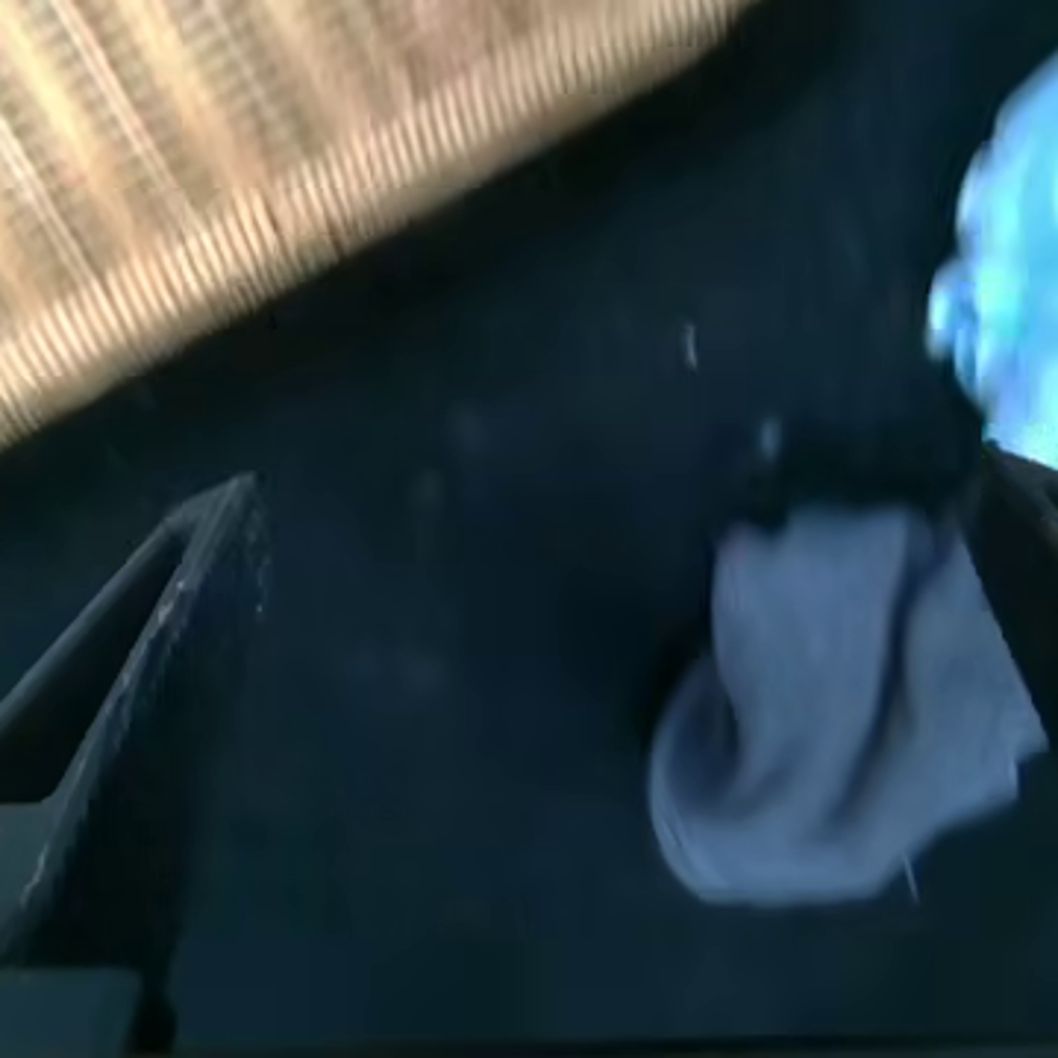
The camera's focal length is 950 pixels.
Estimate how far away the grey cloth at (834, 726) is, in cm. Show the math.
True span ≈ 9.2 cm
Edges: (785, 527), (876, 892)
Apparent span = √((876 − 785)² + (892 − 527)²) = 376 px
Depth = focal length × true span / apparent span = 950 × 9.2 / 376 = 23.2 cm
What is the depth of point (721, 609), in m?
0.233
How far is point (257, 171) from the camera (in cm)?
22.9
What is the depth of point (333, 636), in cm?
25.8
